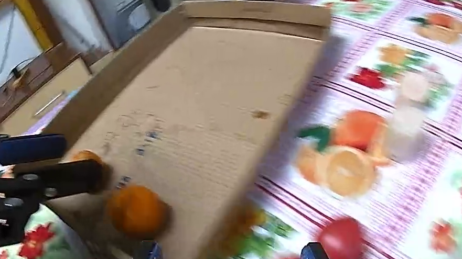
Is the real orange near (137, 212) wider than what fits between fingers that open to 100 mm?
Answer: No.
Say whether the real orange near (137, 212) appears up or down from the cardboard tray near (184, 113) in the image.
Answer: down
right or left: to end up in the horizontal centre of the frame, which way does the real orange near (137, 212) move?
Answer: right
